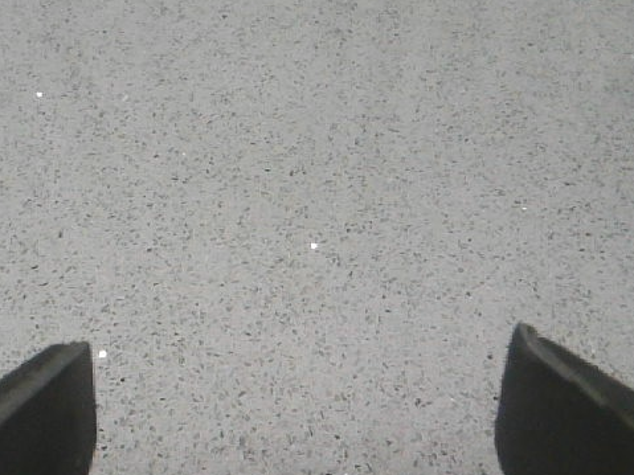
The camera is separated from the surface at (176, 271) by 323 mm.
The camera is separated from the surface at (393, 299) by 316 mm.
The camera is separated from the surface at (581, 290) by 320 mm.
